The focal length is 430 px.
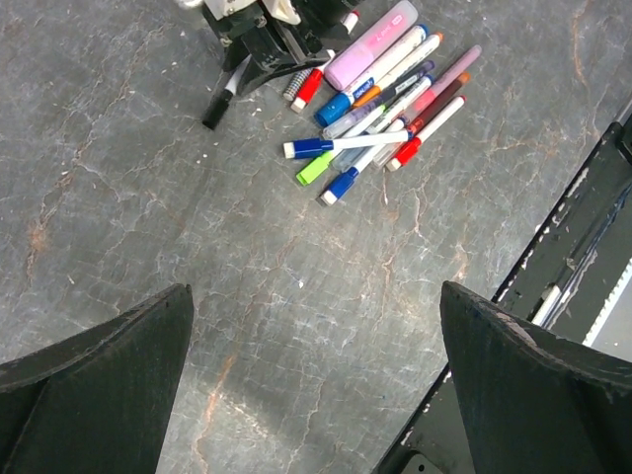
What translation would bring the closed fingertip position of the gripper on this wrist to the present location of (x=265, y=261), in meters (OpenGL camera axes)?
(-0.042, -0.001, -0.207)

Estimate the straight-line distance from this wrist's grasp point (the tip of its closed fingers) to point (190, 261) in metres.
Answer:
0.213

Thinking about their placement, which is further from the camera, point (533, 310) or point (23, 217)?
point (533, 310)

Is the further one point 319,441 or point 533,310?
point 533,310

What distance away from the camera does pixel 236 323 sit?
0.346 m

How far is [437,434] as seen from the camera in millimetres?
395

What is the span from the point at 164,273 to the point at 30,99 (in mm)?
158

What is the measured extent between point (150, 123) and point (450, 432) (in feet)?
1.247

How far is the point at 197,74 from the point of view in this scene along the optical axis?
1.138 feet

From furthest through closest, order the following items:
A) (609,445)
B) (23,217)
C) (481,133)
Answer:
1. (481,133)
2. (23,217)
3. (609,445)

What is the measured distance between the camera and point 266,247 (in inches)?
14.05

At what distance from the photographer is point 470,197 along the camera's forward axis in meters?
0.422

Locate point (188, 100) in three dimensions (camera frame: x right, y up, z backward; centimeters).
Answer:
(-10.3, 11.0, -34.3)

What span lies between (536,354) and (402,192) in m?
0.324

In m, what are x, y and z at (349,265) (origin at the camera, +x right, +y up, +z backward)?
(0.029, -0.025, -0.379)

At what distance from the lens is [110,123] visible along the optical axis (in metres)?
0.325

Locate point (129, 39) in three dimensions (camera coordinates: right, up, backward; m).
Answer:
(-0.145, 0.155, -0.332)

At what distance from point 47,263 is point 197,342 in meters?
0.122

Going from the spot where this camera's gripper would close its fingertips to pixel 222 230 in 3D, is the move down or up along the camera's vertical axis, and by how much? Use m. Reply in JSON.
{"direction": "up", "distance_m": 0.024}

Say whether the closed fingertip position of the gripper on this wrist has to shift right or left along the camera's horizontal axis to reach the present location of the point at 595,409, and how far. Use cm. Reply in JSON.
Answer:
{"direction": "right", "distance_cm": 4.3}

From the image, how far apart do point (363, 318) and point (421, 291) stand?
0.207 ft

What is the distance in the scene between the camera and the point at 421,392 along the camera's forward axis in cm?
39.4

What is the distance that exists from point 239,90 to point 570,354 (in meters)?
0.319

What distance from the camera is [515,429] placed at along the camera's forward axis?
0.295 feet

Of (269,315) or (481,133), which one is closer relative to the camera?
(269,315)

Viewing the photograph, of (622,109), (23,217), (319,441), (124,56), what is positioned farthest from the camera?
(622,109)

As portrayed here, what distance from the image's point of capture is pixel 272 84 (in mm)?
366
